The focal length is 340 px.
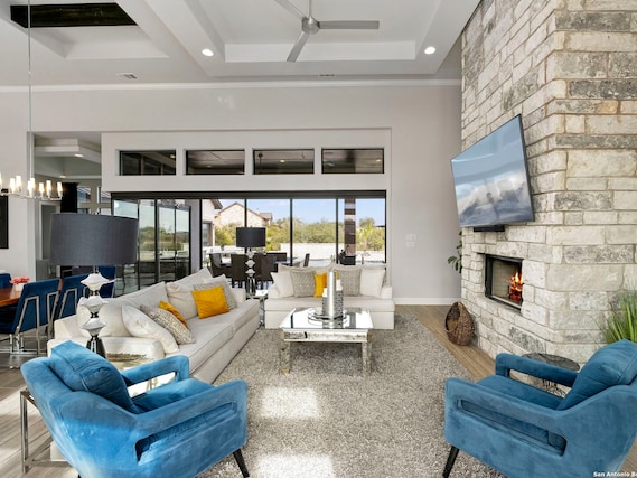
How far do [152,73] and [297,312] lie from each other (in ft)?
16.3

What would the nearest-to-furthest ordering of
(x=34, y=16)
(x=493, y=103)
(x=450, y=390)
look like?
(x=450, y=390)
(x=493, y=103)
(x=34, y=16)

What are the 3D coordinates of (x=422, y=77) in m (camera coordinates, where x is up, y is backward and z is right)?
(2.96, -6.14, 1.92)

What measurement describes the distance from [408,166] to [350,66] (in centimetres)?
204

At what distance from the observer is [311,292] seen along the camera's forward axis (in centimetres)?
504

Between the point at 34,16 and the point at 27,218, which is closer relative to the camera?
the point at 34,16

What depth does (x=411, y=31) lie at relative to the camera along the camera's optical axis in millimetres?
4860

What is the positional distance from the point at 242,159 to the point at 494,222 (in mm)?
4913

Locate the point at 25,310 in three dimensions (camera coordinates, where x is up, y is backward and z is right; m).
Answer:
(-0.74, -3.62, -3.03)

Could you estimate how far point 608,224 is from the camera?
8.43 feet

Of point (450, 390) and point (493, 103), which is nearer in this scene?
point (450, 390)

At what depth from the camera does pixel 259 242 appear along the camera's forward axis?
5.67 metres

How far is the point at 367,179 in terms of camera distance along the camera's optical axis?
6.45 meters

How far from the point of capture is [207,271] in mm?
4799

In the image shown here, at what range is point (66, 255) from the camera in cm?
176

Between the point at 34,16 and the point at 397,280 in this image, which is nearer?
the point at 34,16

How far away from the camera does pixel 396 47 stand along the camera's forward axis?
17.0ft

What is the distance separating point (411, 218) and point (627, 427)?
5237mm

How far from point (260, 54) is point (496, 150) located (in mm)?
3899

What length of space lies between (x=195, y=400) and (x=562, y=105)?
3.22 meters

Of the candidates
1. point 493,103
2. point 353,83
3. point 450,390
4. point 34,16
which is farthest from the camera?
point 353,83

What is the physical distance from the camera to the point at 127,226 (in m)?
1.91

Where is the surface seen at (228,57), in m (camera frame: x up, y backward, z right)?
(2.81, -5.30, -1.38)
